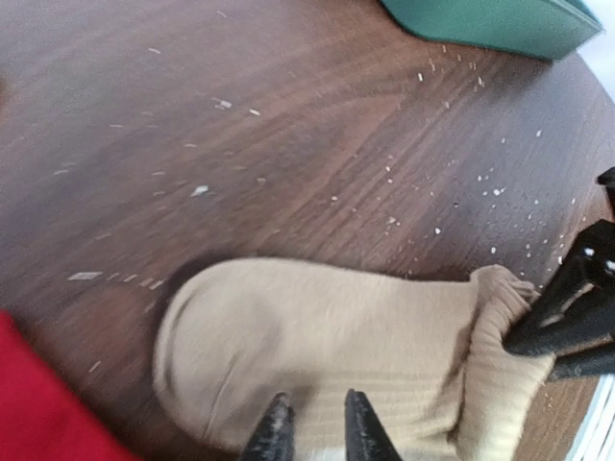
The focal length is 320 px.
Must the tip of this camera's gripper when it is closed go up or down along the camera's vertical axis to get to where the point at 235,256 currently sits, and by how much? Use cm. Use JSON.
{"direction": "up", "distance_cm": 4.5}

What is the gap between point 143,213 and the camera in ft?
0.396

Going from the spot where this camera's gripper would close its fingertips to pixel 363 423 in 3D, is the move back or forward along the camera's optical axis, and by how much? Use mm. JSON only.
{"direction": "back", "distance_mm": 21}

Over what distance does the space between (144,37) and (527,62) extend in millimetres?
351

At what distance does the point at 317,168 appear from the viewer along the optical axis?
0.487 ft

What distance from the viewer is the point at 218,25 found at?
0.518 ft

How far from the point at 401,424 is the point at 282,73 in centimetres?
18.1

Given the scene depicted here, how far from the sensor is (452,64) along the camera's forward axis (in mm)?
207

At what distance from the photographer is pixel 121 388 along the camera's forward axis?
100 mm

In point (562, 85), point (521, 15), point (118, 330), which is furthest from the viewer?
point (562, 85)

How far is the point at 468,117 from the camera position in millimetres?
193

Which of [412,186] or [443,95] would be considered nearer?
[412,186]

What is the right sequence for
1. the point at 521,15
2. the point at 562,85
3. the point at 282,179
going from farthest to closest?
1. the point at 562,85
2. the point at 521,15
3. the point at 282,179

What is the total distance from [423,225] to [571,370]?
4.05 inches

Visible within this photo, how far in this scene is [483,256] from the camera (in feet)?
0.538

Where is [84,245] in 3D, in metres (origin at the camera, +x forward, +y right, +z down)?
(0.110, -0.096, 0.002)

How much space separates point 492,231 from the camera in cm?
17.1

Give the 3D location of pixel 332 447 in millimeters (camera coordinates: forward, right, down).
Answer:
(110, 7, 82)

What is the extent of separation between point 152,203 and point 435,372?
0.463 feet

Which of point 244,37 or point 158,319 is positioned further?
point 244,37

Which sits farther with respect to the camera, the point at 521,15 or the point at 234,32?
the point at 521,15

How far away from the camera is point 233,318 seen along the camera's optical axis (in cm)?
11.6

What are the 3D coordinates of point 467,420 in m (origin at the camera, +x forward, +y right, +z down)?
(0.115, 0.066, 0.079)

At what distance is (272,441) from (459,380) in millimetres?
98

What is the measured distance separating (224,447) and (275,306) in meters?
0.061

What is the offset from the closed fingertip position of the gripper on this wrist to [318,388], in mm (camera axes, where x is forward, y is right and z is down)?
(23, 0, 6)

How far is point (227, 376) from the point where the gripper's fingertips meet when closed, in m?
0.038
